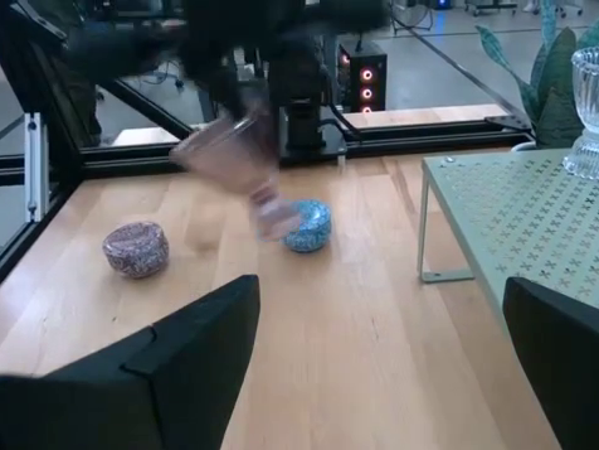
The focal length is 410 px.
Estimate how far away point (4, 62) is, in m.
0.513
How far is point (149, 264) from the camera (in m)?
0.433
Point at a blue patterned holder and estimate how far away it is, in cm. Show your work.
Pixel: (306, 240)
Edge pixels: (301, 252), (317, 200)
Span in pixels = sqrt((317 - 301)^2 + (252 - 200)^2) = 54 px
Physical span: about 6.4 cm
Depth = focal length * physical span / span in pixels = 410 * 6.4 / 54 = 48.6 cm
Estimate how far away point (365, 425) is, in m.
0.308
